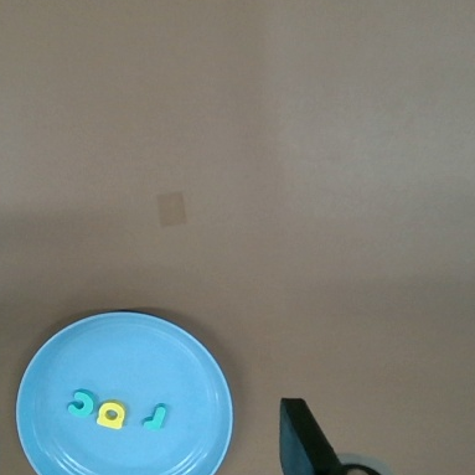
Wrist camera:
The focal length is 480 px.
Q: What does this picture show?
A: It shows a blue plate with small teal and yellow pieces on it, resting on a plain brown surface.
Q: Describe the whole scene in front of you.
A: A round blue plate sits at the lower left of a plain brown surface, with a few small colourful pieces shaped like letters or numbers on it. A small tan square patch is on the surface above the plate. Part of a dark gripper shows at the bottom edge, and most of the surface is empty.
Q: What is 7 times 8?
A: 7 times 8 is 56.
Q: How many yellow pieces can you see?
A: Just one.
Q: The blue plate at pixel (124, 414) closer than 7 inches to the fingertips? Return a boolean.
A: False
